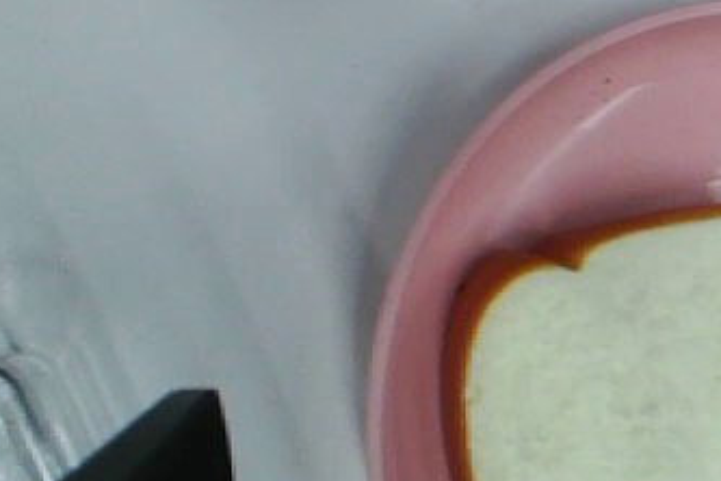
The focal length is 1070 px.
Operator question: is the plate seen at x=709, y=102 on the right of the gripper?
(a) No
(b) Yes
(b) Yes
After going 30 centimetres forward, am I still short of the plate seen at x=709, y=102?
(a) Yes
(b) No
(b) No
